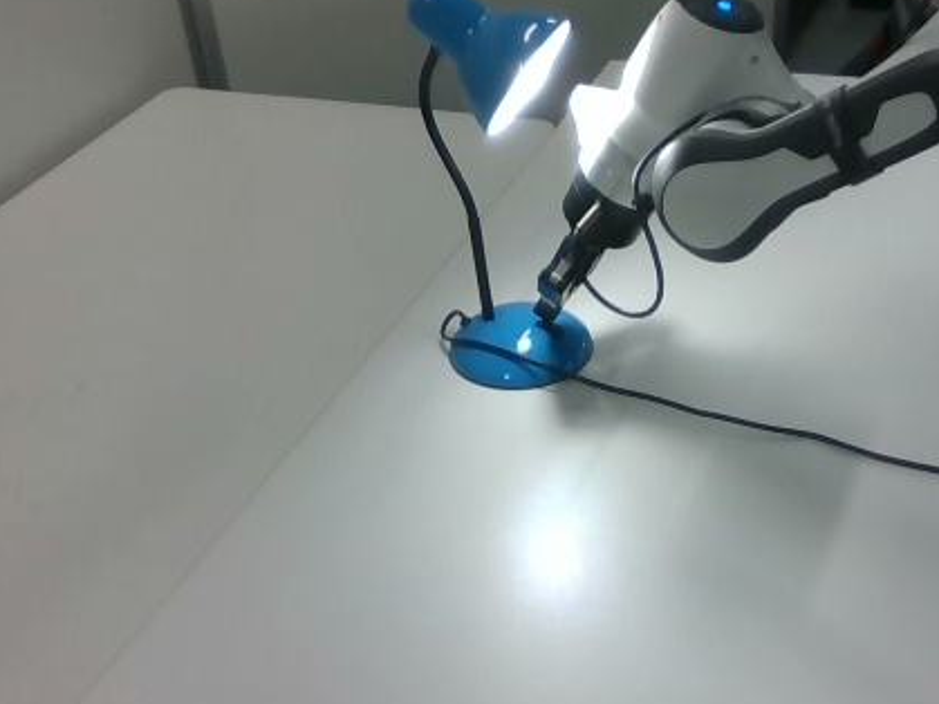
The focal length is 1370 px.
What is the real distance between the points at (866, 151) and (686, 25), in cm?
18.4
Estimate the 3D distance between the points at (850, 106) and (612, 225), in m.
0.284
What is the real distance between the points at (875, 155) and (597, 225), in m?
0.295
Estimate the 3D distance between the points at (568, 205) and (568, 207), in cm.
0.2
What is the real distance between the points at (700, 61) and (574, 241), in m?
0.213
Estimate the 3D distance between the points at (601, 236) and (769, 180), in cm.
23.3
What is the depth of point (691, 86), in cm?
105.4
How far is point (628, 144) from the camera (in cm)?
110.7
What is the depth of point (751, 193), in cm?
98.6
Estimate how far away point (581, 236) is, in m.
1.189
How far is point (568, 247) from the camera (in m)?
1.201
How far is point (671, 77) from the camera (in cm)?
105.5
